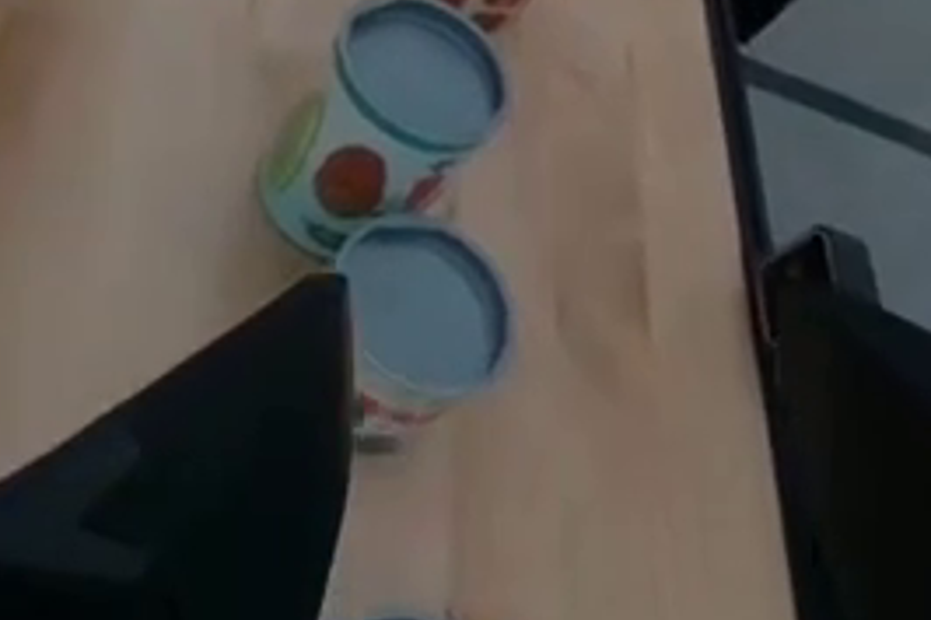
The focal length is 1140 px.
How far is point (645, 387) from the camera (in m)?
0.462
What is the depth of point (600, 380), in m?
0.454
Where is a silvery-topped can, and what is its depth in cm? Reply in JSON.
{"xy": [400, 113], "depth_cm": 37.2}
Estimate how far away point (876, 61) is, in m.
2.109
